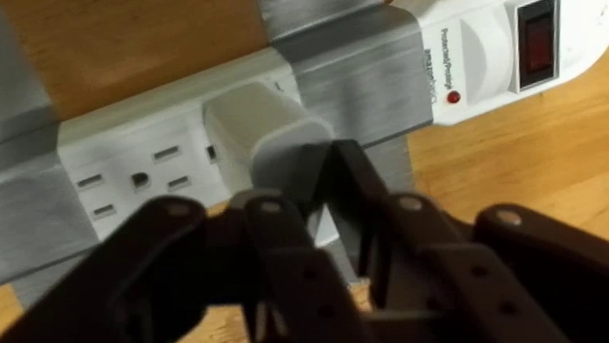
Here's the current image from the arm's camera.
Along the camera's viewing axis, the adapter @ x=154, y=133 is 19 cm out.
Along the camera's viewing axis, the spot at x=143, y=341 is 10 cm out.
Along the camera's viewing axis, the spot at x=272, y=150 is 16 cm out.
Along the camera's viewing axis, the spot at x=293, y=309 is 9 cm out.
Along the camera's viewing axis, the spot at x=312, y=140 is 17 cm out.
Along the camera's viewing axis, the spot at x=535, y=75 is 23 cm out.
